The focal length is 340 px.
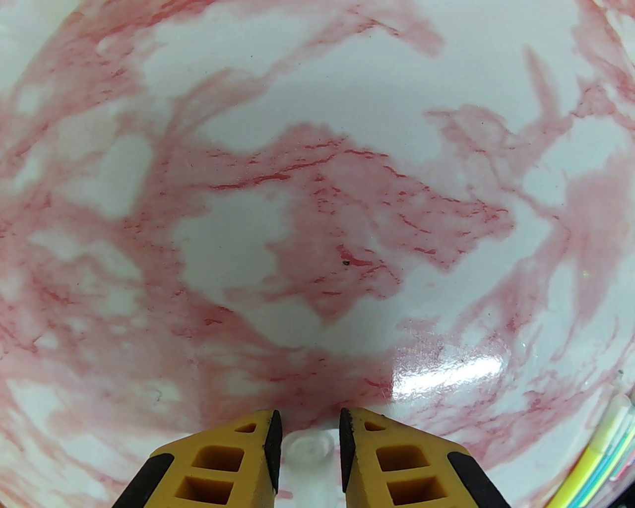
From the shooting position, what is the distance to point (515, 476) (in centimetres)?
11.1

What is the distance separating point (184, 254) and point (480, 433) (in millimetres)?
118

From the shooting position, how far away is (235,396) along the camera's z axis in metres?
0.089

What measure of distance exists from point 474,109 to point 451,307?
0.055m

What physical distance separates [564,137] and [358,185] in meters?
0.073

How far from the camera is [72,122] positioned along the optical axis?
7.0cm

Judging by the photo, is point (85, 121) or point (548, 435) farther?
point (548, 435)

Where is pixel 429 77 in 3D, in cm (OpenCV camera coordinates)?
(3.1, -4.5, 7.2)

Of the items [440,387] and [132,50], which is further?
[440,387]

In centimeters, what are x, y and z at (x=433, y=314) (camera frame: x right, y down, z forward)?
(3.4, 1.6, 8.6)

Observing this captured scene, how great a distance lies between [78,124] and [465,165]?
0.345 ft

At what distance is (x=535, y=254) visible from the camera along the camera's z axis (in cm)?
8.4

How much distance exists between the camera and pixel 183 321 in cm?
8.3

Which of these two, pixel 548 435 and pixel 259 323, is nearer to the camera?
pixel 259 323

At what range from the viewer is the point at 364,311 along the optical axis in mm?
85

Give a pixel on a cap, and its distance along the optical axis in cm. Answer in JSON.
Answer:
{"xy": [309, 449], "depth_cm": 9.2}

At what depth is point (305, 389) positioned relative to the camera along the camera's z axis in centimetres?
9.0

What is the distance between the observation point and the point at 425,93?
0.241ft
